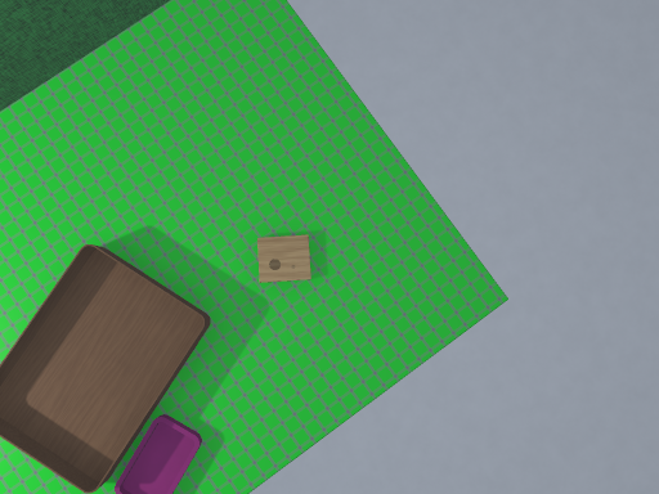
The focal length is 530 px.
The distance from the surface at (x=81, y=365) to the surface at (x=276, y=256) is 35.8 cm.
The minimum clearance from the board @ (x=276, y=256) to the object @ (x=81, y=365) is 9.9 cm.
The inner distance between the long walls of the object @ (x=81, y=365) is 22.5 cm.
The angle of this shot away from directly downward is 6 degrees.
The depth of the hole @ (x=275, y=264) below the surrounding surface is 0.9 cm.
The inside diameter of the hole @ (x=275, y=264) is 1.9 cm.
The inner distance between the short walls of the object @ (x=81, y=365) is 30.9 cm.
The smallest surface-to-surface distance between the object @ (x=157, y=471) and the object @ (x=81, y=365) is 1.0 cm.
